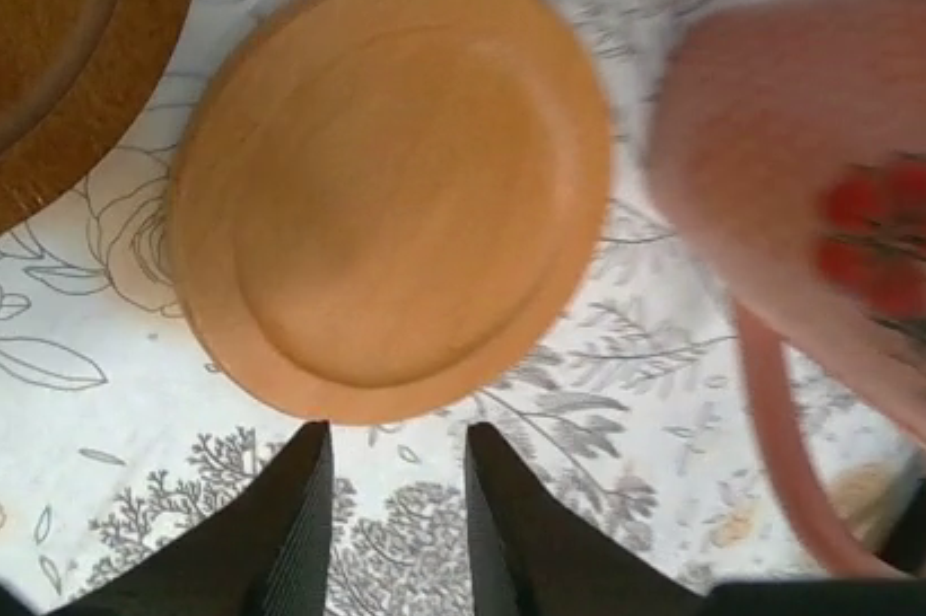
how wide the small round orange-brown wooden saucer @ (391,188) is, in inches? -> 3.6 in
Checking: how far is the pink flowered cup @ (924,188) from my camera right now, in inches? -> 5.4 in
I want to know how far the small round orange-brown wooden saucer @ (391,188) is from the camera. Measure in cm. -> 17.9 cm
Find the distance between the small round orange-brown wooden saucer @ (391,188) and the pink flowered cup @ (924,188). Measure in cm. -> 8.8 cm
